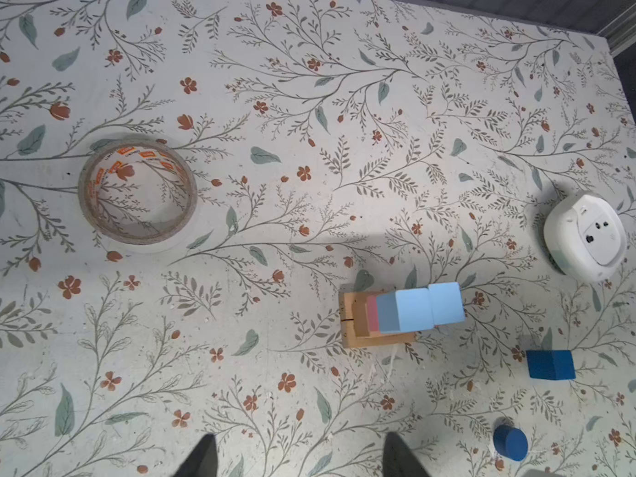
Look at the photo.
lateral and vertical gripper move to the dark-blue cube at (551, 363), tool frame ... Right: 28.0 cm / down: 14.5 cm.
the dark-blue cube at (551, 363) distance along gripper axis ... 19.8 cm.
